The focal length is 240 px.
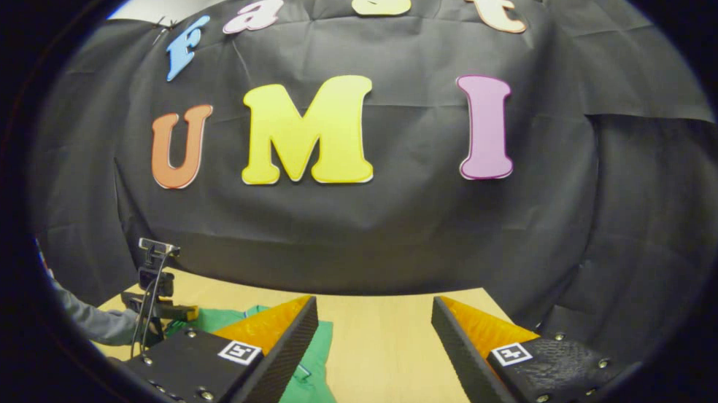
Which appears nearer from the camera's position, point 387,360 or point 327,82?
point 387,360

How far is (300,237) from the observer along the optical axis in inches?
23.46

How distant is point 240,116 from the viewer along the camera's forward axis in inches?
22.59

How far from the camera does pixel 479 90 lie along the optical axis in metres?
0.50

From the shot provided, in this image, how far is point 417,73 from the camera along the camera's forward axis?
529 mm

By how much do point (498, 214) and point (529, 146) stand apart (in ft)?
0.79

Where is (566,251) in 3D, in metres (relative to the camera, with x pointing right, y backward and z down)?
(0.670, -0.523, 0.192)

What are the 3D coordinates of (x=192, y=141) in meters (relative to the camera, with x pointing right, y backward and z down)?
(-0.534, -0.588, -0.214)

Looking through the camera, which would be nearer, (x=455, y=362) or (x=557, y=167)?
(x=455, y=362)

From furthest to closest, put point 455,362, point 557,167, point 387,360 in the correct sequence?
point 557,167 > point 387,360 > point 455,362

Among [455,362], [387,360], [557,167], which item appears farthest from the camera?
[557,167]

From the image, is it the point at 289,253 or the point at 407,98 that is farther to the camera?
the point at 289,253

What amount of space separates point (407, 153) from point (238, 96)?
1.738 feet

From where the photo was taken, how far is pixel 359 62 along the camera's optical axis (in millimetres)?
537

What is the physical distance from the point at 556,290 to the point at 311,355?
2.644ft

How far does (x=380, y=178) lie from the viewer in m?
0.56

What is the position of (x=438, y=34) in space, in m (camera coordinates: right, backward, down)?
(0.229, -0.510, -0.579)

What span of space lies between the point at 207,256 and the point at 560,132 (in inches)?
47.31

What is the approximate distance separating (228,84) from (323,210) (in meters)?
0.55

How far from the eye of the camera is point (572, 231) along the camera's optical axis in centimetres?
51.2

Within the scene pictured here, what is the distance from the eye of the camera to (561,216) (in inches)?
20.41

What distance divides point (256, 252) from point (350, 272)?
275 mm

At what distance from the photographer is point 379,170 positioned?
560 millimetres
